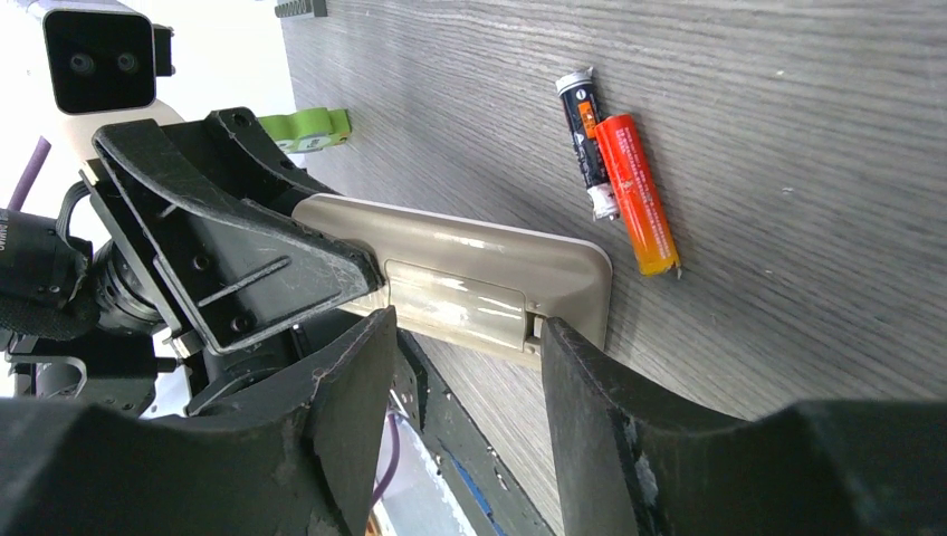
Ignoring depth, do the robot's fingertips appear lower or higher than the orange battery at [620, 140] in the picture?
lower
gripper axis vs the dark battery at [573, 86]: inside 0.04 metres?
no
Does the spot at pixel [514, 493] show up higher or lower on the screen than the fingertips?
lower
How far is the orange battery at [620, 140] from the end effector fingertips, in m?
0.069 metres
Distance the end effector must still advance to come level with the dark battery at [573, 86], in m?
0.044 metres
